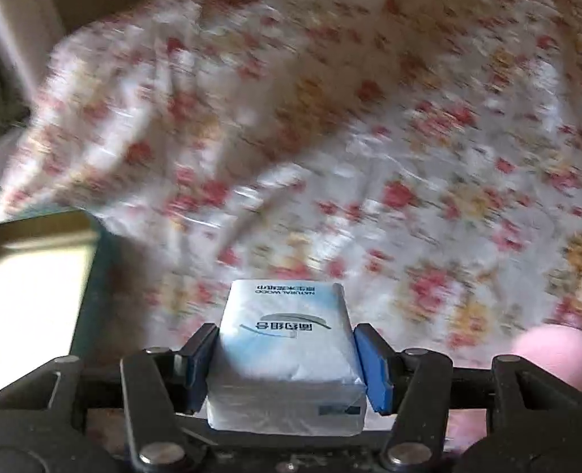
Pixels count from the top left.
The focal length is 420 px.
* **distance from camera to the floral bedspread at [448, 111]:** 33 cm.
